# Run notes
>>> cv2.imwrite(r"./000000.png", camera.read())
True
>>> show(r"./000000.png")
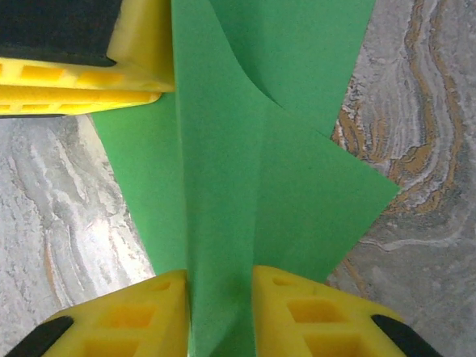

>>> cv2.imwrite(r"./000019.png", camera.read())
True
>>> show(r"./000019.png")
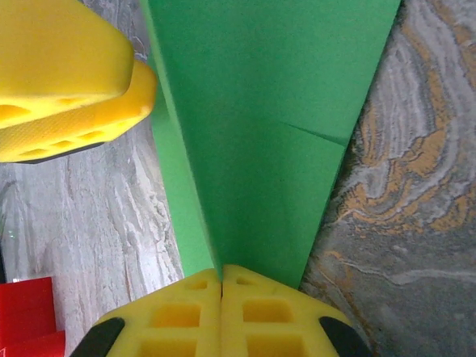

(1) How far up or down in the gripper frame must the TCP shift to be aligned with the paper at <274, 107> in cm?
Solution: 4.9 centimeters up
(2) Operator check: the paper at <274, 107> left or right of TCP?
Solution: right
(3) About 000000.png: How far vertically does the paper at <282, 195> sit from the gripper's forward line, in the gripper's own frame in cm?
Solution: 2.1 centimeters up
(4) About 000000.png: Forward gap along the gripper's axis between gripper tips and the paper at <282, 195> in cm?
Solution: approx. 1.4 centimeters
